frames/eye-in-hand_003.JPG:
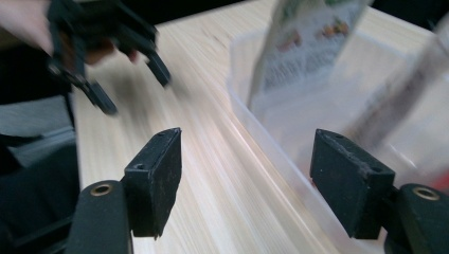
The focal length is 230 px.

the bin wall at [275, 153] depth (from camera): 224 millimeters.
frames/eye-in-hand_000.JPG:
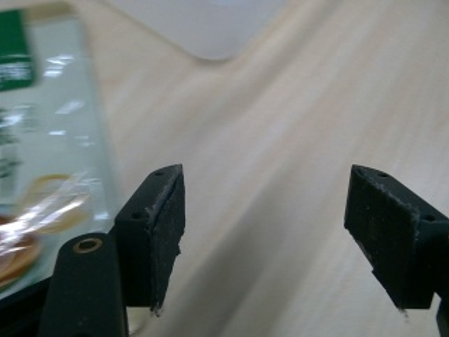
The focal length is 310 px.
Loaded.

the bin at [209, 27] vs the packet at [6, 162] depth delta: 45 millimeters.
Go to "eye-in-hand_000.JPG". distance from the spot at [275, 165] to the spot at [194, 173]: 44 millimeters.
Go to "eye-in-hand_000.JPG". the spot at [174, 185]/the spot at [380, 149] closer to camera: The spot at [174, 185].
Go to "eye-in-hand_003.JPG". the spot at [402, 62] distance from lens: 216 millimeters.
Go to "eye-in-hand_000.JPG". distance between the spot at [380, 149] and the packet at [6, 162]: 198 millimeters.
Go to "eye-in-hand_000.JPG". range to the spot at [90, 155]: 162 millimeters.
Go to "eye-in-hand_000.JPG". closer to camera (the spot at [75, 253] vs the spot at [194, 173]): The spot at [75, 253].
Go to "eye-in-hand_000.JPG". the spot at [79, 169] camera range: 158 millimeters.
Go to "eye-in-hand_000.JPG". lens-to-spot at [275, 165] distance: 166 millimeters.
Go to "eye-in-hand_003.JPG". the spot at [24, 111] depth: 1126 millimeters.
